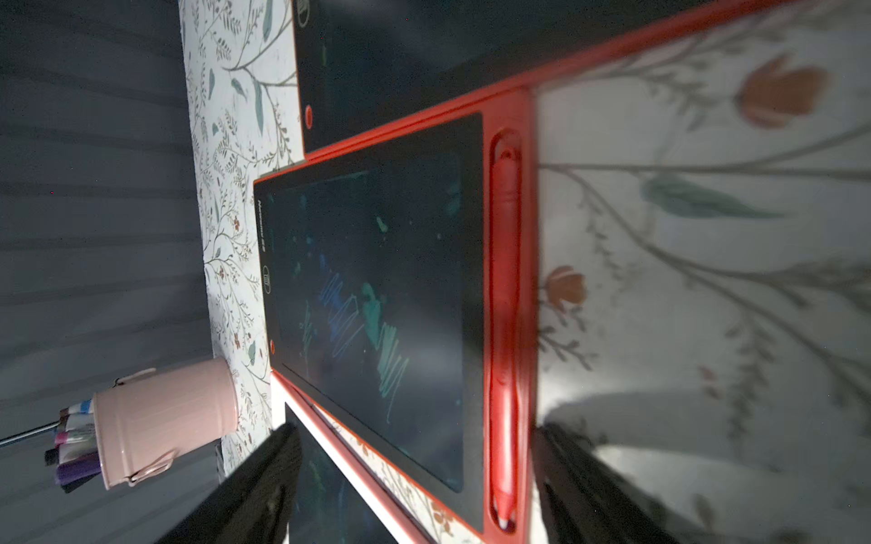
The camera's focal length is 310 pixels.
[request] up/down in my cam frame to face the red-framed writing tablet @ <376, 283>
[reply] In the gripper's camera frame, the direction toward the red-framed writing tablet @ <376, 283> is up.
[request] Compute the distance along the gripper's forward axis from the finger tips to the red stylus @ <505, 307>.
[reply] For the fingertips to be even with the red stylus @ <505, 307>, the arm must advance 1.7 cm.
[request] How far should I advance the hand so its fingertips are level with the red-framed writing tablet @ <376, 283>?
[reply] The remaining forward travel before the fingers are even with the red-framed writing tablet @ <376, 283> is 5.8 cm.
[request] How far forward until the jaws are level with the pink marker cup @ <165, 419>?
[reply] The remaining forward travel before the fingers are even with the pink marker cup @ <165, 419> is 15.3 cm.
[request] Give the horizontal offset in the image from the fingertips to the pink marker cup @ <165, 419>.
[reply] The TCP must translate sideways to align with the pink marker cup @ <165, 419>, by 26.8 cm left.
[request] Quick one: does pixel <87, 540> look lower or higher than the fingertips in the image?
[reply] In the image, pixel <87, 540> appears lower than the fingertips.
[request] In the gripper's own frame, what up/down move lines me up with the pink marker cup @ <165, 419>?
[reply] The TCP, moving up or down in the gripper's frame to center on the pink marker cup @ <165, 419>, needs to go 18.6 cm down.
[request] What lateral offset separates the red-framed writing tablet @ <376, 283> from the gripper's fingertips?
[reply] The side offset from the fingertips to the red-framed writing tablet @ <376, 283> works out to 2.2 cm left.
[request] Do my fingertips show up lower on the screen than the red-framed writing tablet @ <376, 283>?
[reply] Yes.
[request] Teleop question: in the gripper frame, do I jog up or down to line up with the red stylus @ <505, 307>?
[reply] To aim directly at the red stylus @ <505, 307>, the end effector must shift, in its own frame, up.
